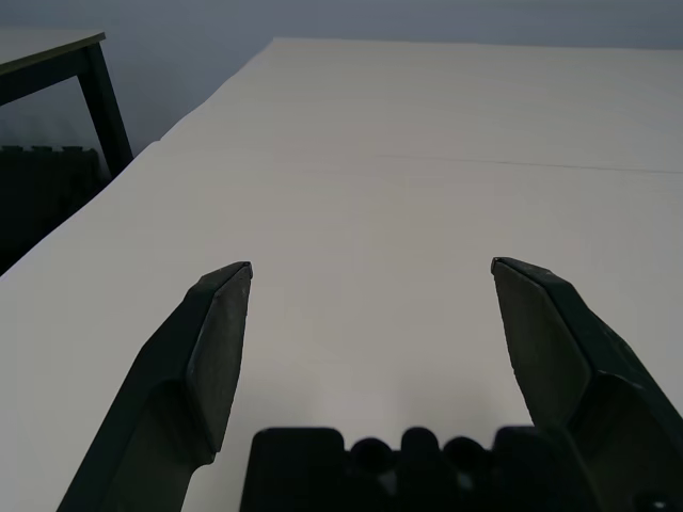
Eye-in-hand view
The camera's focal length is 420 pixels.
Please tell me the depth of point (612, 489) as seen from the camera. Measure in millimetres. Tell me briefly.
75 mm, roughly.
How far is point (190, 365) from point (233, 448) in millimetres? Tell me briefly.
Just about 104 mm.
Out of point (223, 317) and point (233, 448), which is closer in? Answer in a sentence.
It's point (223, 317).
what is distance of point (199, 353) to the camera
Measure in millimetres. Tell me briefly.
84 mm, roughly.
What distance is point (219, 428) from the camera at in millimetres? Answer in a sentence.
The depth is 92 mm.
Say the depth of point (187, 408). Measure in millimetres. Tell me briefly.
Somewhere near 81 mm.
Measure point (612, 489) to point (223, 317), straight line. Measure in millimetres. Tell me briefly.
Somewhere around 86 mm.
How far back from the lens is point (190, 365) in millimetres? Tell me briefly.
79 mm from the camera.
